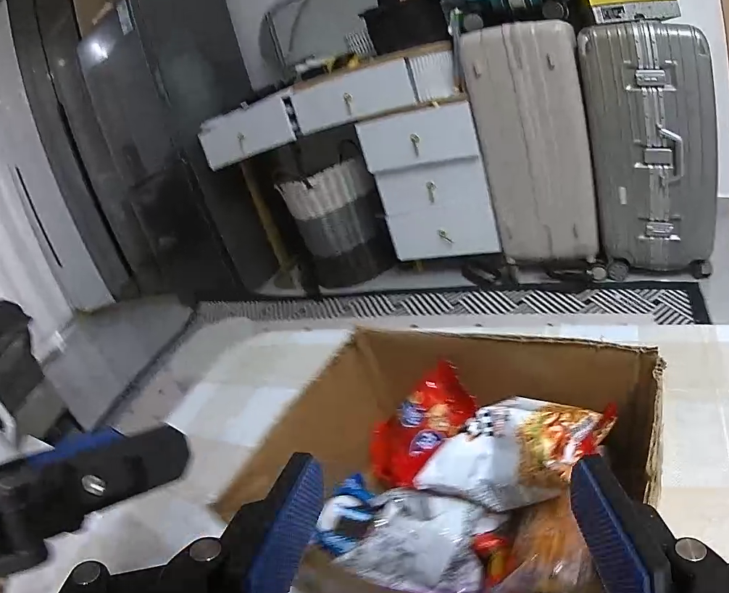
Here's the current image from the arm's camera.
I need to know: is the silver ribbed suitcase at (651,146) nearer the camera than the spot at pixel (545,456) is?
no
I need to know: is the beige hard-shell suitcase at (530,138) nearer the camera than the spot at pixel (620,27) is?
no
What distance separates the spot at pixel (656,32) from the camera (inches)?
Its depth is about 34.5 in.
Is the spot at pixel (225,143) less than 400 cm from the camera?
yes
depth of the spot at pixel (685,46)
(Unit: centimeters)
I'd estimate 84.9 cm.
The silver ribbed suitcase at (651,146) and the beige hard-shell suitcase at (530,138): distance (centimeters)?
Estimated: 37.2 cm.
